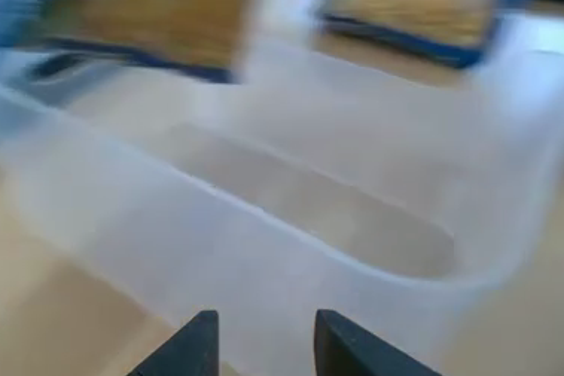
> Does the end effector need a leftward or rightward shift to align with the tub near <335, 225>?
right
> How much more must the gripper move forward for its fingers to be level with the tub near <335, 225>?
about 123 mm
